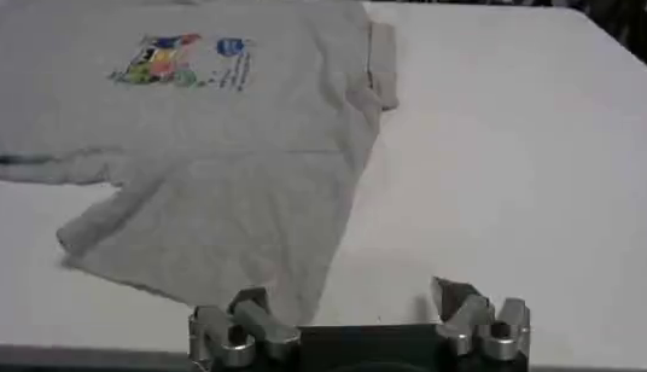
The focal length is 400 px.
Does the spot at 619,152 lie beyond 60 cm of the camera? Answer yes or no. no
At which pixel can you see the shirt, and how far away, in centimeters? 233,181, 32.3 cm
